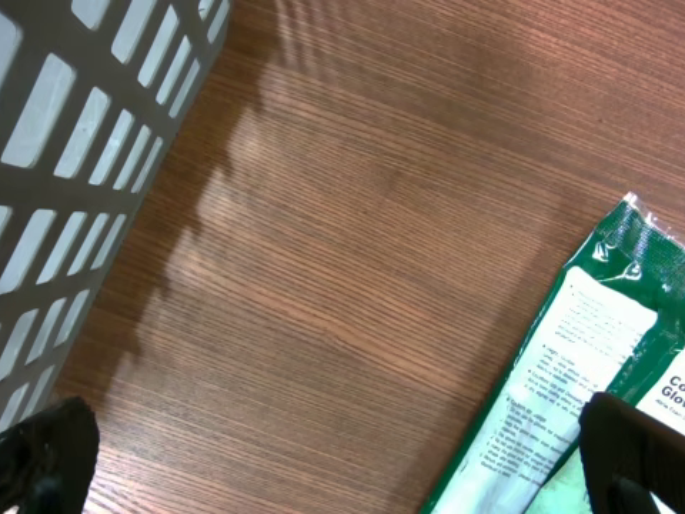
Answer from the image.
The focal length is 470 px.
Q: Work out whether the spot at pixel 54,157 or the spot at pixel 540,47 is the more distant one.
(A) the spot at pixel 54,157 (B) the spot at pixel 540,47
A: B
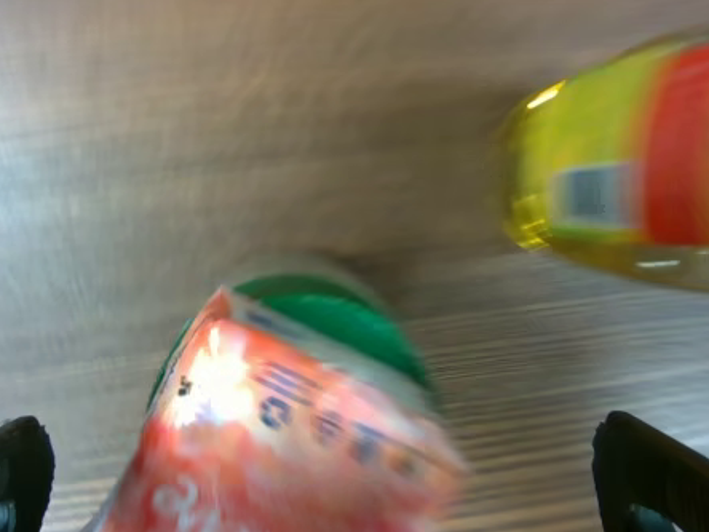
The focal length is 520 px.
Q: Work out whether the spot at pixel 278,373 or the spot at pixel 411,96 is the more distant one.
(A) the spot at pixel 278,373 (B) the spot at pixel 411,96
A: B
